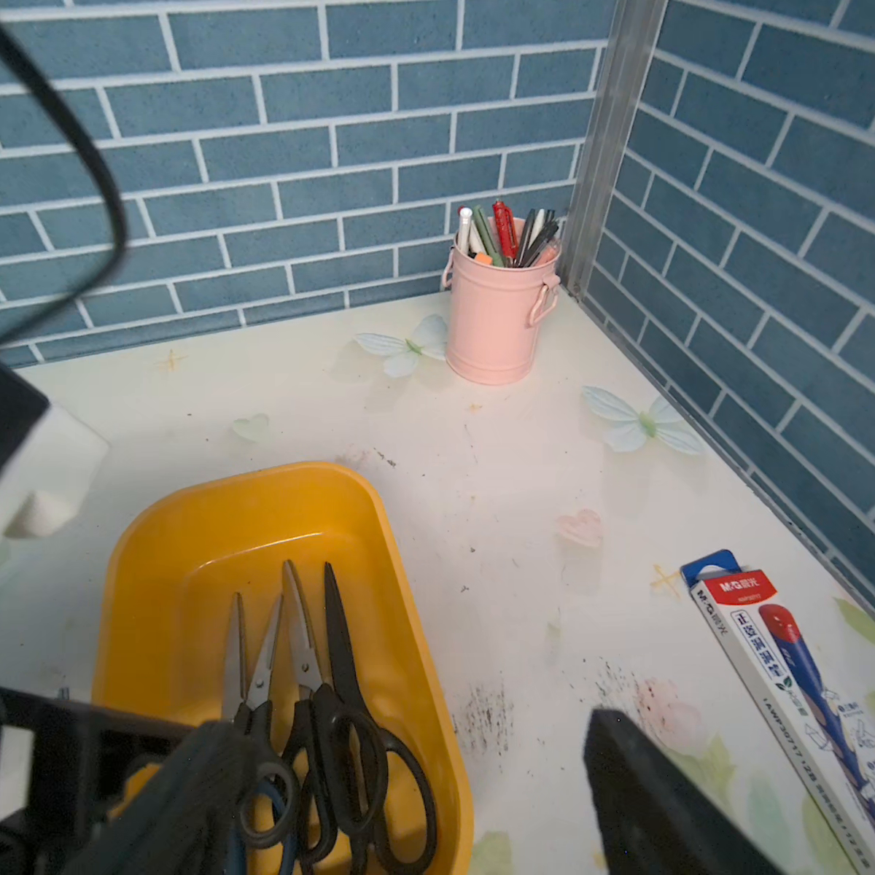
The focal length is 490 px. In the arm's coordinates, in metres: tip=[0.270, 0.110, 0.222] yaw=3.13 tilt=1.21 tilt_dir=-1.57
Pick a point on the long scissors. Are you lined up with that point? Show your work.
Long scissors: pixel (345, 791)
Going straight down, the gripper lands at: (410, 862)
Error right in the picture ≈ -0.033 m
Error up in the picture ≈ 0.026 m
Picture right, in the arm's axes = (cos(yaw), sin(yaw)) = (cos(3.13), sin(3.13)) = (-1.000, 0.012)
Picture up, in the arm's axes = (-sin(yaw), cos(yaw)) = (-0.012, -1.000)
Move = error right × picture right + error up × picture up = -0.033 × (-1.000, 0.012) + 0.026 × (-0.012, -1.000) = (0.033, -0.026) m
Goal = tip + move = (0.270, 0.110) + (0.033, -0.026) = (0.303, 0.084) m
Distance to move = √(0.033² + (-0.026)²) = 0.042 m
Lined up (within 0.02 m)? 0.042 ≥ 0.02, so no
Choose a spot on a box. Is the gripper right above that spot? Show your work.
Box: pixel (870, 803)
Going straight down, the gripper lands at: (410, 862)
Error right in the picture ≈ 0.245 m
Error up in the picture ≈ 0.024 m
Picture right, in the arm's axes = (cos(yaw), sin(yaw)) = (cos(3.13), sin(3.13)) = (-1.000, 0.012)
Picture up, in the arm's axes = (-sin(yaw), cos(yaw)) = (-0.012, -1.000)
Move = error right × picture right + error up × picture up = 0.245 × (-1.000, 0.012) + 0.024 × (-0.012, -1.000) = (-0.245, -0.021) m
Goal = tip + move = (0.270, 0.110) + (-0.245, -0.021) = (0.025, 0.089) m
Distance to move = √((-0.245)² + (-0.021)²) = 0.246 m
Lined up (within 0.02 m)? 0.246 ≥ 0.02, so no
